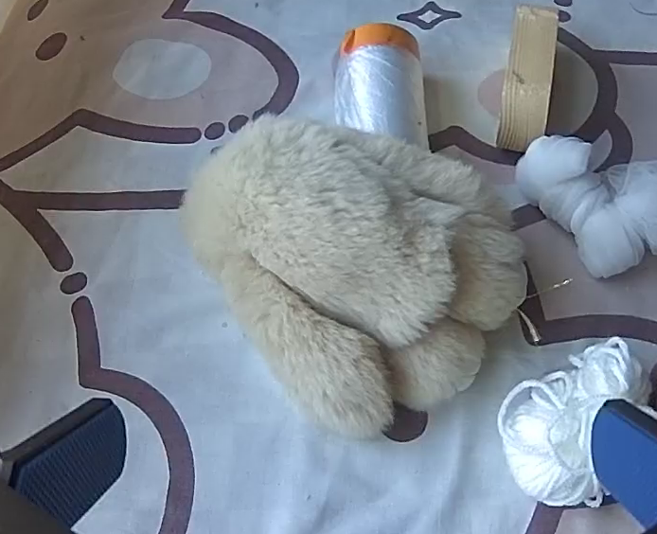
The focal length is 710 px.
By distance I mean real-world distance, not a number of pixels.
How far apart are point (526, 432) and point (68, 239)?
0.25 meters

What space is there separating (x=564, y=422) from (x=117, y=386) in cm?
20.1

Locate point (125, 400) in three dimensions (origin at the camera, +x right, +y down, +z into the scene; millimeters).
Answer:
(-95, 62, 318)

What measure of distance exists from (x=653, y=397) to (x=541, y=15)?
204 mm

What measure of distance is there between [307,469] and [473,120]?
20.2 cm

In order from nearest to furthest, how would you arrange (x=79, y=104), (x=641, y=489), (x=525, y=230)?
(x=641, y=489) < (x=525, y=230) < (x=79, y=104)

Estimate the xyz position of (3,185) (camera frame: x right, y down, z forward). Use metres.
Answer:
(-0.194, -0.047, 0.389)

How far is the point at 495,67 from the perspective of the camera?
0.39 metres

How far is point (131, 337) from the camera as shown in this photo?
332mm

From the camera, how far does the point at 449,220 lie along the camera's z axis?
0.899ft

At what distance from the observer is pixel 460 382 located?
0.28 meters

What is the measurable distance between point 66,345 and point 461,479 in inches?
7.83

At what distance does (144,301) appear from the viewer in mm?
341

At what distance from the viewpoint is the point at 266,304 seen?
0.28 meters

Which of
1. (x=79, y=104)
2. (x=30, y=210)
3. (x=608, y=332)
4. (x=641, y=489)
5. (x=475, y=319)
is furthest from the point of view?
(x=79, y=104)

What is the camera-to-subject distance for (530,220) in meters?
0.34

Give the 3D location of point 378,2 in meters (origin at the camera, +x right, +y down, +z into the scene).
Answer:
(0.030, -0.165, 0.419)

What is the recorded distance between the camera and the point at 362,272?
0.873 ft

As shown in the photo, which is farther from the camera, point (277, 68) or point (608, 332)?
point (277, 68)

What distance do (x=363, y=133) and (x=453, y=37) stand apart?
132 millimetres

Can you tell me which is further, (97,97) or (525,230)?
(97,97)

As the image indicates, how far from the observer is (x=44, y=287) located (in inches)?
13.85

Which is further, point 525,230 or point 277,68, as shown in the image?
point 277,68
